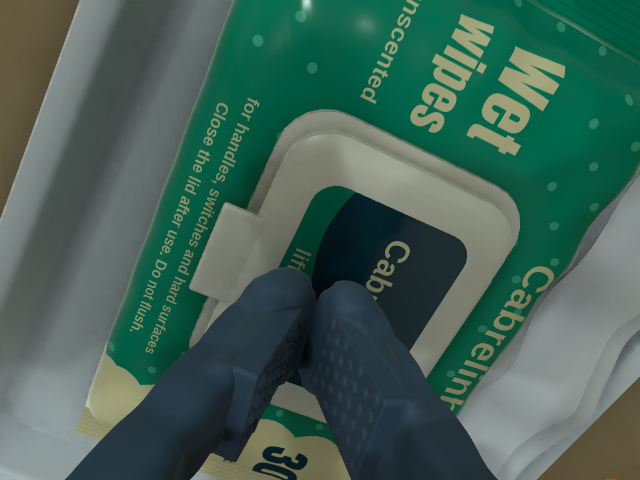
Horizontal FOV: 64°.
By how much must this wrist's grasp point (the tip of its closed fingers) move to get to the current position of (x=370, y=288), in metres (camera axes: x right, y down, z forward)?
(0.018, -0.007, 0.007)

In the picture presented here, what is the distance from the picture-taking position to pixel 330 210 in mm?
132

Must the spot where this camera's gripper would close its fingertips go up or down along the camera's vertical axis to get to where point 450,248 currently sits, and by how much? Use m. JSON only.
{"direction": "up", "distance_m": 0.019}

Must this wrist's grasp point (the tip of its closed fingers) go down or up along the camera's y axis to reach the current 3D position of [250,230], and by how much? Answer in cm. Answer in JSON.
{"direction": "up", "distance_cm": 2.3}

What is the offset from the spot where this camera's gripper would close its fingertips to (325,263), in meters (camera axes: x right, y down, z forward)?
(0.005, -0.015, 0.004)

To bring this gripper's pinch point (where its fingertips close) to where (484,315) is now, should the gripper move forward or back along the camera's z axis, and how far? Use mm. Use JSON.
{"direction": "forward", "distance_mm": 21}

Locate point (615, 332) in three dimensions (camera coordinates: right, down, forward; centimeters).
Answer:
(10.4, 3.3, 18.0)

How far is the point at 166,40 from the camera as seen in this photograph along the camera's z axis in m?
0.153

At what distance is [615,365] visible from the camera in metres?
0.187

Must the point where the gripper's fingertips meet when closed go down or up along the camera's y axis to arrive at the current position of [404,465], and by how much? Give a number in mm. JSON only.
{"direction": "down", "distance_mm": 21}

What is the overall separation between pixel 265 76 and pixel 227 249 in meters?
0.046

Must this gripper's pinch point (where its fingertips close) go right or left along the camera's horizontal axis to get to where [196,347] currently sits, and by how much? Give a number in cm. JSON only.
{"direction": "left", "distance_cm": 2.0}

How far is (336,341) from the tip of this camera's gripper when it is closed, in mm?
21

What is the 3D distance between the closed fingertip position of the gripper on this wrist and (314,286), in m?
0.011

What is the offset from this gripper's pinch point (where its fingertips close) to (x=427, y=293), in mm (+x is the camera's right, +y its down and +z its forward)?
(34, -6, 9)

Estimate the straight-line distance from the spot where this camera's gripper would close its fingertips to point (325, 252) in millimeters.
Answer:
18

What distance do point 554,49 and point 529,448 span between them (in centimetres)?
14.7

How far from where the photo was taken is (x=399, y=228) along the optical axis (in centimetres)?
13.5

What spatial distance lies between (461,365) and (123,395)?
0.109 meters

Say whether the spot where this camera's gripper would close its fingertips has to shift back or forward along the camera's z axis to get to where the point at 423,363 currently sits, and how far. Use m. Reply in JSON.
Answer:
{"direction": "forward", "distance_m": 0.018}
